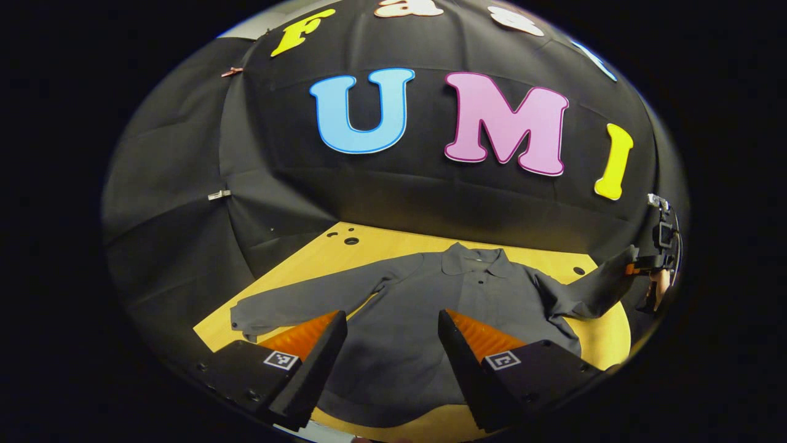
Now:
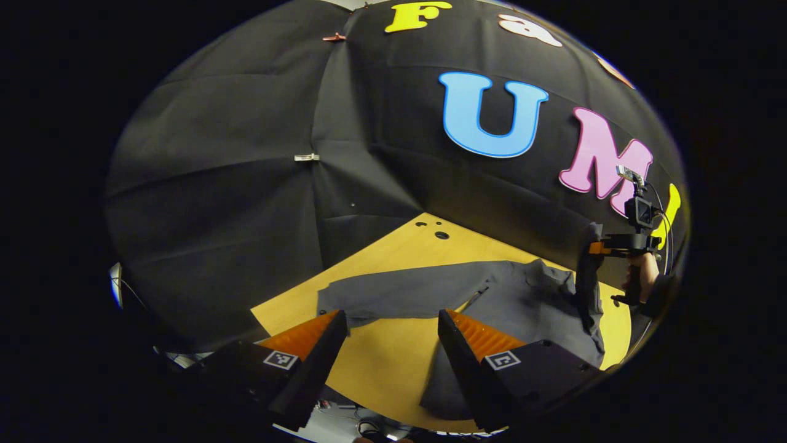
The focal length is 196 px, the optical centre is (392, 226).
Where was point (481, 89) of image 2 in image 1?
[346, 89]
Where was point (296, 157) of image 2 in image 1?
[209, 197]
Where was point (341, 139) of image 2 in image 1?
[246, 170]
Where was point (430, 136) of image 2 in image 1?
[314, 149]
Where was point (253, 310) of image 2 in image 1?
[195, 328]
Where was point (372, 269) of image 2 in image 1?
[277, 284]
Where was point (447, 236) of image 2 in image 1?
[357, 240]
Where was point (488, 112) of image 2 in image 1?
[357, 110]
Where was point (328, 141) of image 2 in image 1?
[235, 174]
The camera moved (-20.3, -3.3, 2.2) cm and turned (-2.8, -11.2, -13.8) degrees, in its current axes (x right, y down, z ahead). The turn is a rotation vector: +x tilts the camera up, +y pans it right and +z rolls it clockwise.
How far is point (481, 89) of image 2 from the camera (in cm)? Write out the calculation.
Match in image 1: (346, 89)
Lens distortion: too large to triangulate
Estimated depth ~ 41.3 cm
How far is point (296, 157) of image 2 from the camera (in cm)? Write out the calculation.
Match in image 1: (209, 197)
Lens distortion: too large to triangulate
Estimated depth ~ 63.3 cm
